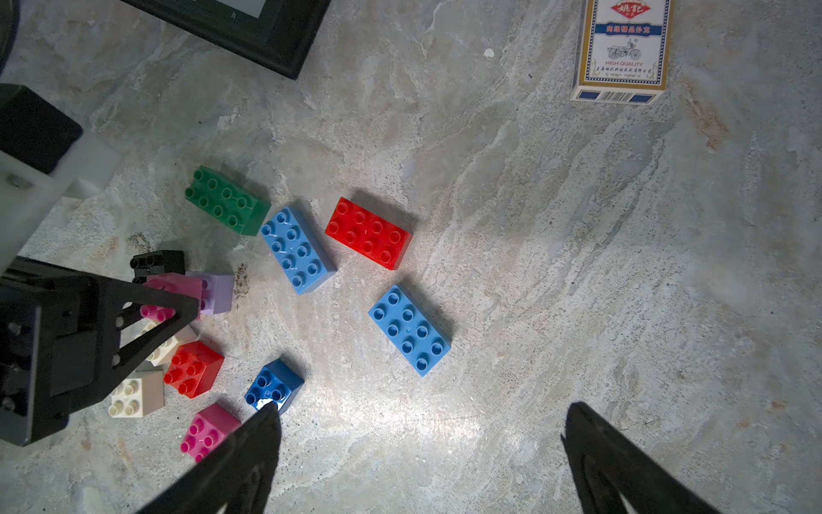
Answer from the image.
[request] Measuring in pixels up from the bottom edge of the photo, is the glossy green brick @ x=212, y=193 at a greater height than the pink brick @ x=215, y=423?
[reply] yes
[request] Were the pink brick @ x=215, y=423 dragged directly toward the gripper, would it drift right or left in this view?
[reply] right
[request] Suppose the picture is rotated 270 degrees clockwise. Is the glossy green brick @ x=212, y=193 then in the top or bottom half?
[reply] bottom
